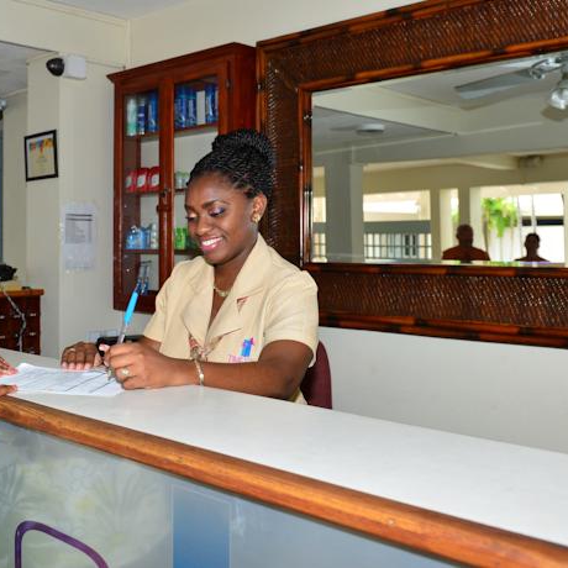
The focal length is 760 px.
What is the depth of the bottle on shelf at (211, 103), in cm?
398.4
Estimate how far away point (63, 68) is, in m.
4.316
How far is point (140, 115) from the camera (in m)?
4.402
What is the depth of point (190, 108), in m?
4.094
